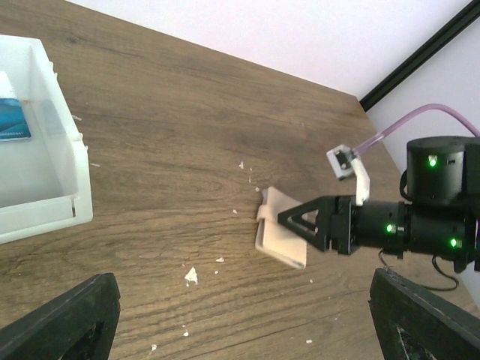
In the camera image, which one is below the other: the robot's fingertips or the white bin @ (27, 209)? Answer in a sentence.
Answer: The robot's fingertips appear below the white bin @ (27, 209) in the camera image.
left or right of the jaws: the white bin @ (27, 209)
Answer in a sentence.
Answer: Aligning the TCP with the white bin @ (27, 209) requires a shift to the left.
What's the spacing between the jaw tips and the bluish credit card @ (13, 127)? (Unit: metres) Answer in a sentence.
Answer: Distance from the claw tips to the bluish credit card @ (13, 127) is estimated at 0.326 m.
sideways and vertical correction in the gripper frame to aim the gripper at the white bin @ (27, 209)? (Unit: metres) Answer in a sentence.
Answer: The alignment correction needed for the white bin @ (27, 209) in the end effector's frame is 0.174 m left and 0.046 m down.
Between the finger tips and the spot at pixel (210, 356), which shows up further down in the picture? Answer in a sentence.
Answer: The spot at pixel (210, 356) is further down in the picture.
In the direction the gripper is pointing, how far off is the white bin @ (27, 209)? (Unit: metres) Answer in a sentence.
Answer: To be level with the white bin @ (27, 209), the gripper must still advance 0.131 m.
